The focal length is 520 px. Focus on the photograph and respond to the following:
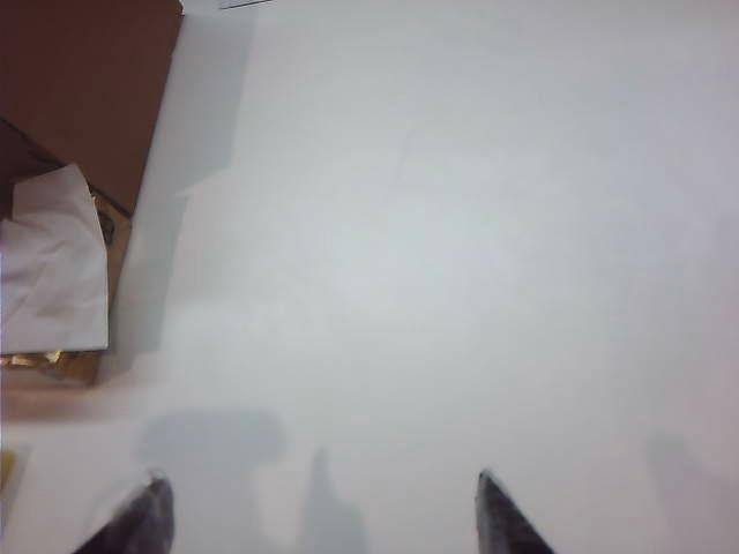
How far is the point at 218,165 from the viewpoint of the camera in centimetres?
43.5

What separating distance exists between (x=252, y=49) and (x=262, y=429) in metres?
0.342

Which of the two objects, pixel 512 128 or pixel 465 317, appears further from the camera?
pixel 512 128

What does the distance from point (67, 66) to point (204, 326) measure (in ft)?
0.665

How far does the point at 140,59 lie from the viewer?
17.53 inches

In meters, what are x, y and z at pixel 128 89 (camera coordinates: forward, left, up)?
(0.429, 0.201, 0.151)

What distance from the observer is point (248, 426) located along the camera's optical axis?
1.124ft

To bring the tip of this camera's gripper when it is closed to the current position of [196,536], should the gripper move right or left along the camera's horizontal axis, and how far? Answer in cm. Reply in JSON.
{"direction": "left", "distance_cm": 10.1}

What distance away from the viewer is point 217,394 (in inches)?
14.01

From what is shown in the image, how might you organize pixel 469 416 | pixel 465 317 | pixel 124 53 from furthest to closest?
pixel 124 53
pixel 465 317
pixel 469 416

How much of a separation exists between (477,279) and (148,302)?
244mm

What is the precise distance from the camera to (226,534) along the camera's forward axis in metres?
0.319

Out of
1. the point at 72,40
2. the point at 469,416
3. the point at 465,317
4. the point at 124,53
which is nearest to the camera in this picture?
the point at 469,416

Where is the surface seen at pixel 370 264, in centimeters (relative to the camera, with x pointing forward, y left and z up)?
(37.1, 0.4, 0.7)

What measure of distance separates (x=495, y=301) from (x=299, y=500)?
17.3 centimetres

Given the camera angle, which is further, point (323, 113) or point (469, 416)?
point (323, 113)

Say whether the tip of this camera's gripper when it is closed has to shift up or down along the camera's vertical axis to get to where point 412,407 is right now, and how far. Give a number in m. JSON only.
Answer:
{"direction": "down", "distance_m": 0.045}

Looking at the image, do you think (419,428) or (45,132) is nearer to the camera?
(419,428)

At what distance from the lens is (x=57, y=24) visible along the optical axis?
35.7 centimetres

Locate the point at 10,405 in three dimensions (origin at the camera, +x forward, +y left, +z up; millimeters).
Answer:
(385, 268, -96)

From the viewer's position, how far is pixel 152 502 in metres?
0.087

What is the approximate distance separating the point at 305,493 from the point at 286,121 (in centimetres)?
28.9

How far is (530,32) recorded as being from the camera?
42.7cm

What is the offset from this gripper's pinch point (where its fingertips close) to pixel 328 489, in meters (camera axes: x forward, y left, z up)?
(0.221, 0.020, -0.092)

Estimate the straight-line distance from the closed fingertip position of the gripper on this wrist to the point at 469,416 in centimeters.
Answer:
23.5

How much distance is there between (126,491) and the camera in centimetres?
34.3

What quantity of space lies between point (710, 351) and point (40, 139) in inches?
17.02
